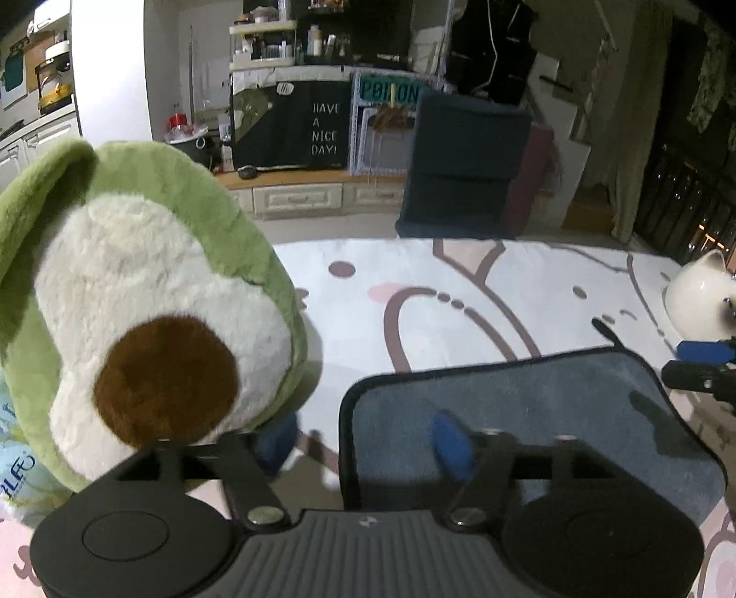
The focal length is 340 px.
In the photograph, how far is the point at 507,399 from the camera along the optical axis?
0.713ft

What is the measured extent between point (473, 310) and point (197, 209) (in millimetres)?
228

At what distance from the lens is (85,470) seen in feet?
0.36

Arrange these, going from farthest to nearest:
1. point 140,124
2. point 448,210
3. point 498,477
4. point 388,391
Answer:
point 140,124 > point 448,210 > point 388,391 > point 498,477

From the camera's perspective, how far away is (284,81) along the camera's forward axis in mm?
1303

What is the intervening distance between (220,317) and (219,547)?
0.11 meters

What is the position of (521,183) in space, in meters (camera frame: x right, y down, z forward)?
(0.845, -0.832, 1.611)

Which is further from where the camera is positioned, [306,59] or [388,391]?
[306,59]

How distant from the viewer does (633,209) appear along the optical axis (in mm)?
2008

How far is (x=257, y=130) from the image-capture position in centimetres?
146.5

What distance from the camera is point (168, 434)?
5.16 inches

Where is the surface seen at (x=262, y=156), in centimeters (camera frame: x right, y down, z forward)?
(-54.4, -94.4, 157.2)

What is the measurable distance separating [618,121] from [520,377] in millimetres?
3013

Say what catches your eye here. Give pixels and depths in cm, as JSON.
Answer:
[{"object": "green plush avocado toy", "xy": [138, 313], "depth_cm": 11.9}]

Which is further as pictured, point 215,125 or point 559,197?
point 559,197

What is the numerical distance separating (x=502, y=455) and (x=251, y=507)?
6.6 cm

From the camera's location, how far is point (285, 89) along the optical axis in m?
1.33

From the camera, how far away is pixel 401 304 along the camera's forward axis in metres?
0.28
